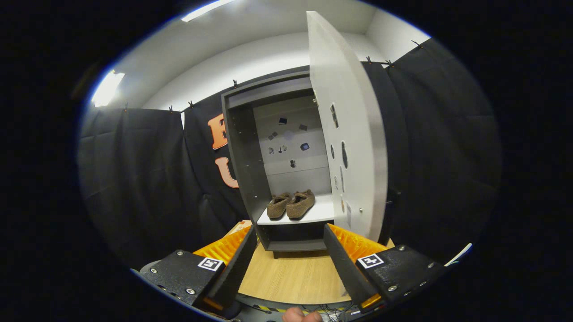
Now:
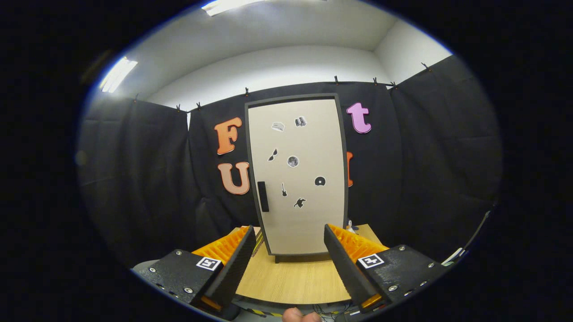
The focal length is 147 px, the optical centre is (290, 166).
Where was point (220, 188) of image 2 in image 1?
[220, 183]
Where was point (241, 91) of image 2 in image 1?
[230, 83]
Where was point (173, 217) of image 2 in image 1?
[176, 217]
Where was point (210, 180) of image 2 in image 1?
[210, 176]
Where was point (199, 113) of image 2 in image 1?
[192, 111]
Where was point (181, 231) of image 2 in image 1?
[186, 230]
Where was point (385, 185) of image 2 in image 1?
[397, 171]
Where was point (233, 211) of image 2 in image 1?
[236, 205]
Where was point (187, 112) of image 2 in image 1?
[180, 112]
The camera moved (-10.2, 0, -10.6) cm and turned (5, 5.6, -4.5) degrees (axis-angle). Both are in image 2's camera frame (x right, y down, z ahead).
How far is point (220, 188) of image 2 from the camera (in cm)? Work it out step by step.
Same point in image 1: (220, 183)
Lens distortion: too large to triangulate
Estimated depth ≈ 114.2 cm
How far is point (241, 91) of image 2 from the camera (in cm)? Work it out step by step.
Same point in image 1: (230, 83)
Lens distortion: too large to triangulate
Estimated depth ≈ 115.3 cm
